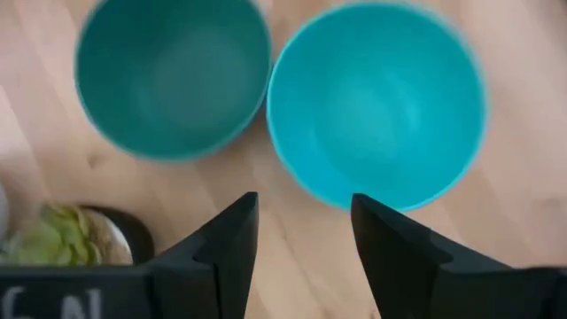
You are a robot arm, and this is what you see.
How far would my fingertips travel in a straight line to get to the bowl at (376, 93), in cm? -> The bowl at (376, 93) is 20 centimeters away.
